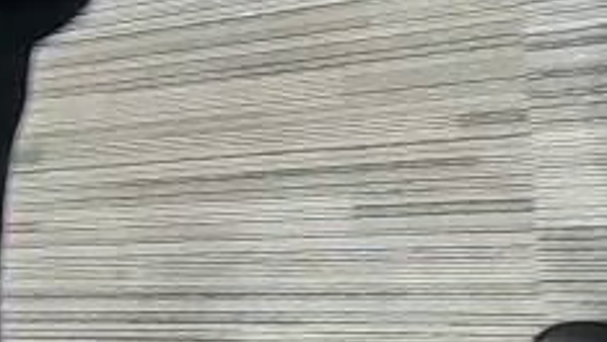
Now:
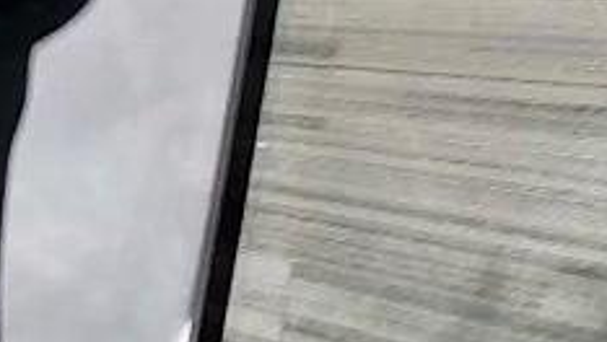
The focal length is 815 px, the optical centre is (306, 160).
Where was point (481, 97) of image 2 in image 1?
[170, 180]
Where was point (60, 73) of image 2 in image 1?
out of view
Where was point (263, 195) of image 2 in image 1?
out of view
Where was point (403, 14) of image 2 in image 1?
[97, 115]
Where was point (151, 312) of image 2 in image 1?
out of view
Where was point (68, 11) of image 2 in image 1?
on the gripper
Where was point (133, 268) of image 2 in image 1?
out of view
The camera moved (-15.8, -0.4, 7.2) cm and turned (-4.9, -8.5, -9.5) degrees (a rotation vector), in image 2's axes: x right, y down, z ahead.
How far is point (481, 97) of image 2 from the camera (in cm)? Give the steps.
Same point in image 1: (170, 180)
Lens distortion: small
With the camera's turn undone = (170, 180) rotated by (4.9, 8.5, 9.5) degrees = (296, 98)
Shift in x = 296 − 481 = -185 px
Pixels from centre = 296 − 306 = -10 px
Depth = (focal length × move right − pixels from centre × move ahead) / shift = (815 × (-15.8) − (-10) × 7.2) / (-185) = (-12877 − (-72)) / (-185) = -12805 / (-185) = 69.2 cm
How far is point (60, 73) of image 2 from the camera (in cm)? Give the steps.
Same point in image 1: out of view, so can't triangulate
Depth ≈ 60.2 cm
